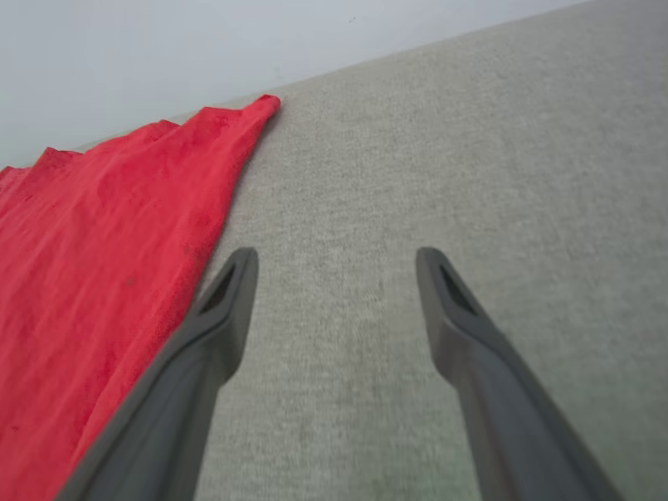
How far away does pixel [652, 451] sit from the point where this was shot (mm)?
115mm
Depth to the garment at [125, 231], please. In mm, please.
257mm
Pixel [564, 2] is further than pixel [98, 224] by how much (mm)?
150mm
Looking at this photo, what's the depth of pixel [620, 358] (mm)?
132mm
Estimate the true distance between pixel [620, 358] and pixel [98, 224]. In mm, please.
296mm
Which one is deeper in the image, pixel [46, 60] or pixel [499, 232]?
Pixel [46, 60]
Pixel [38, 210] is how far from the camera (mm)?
320mm
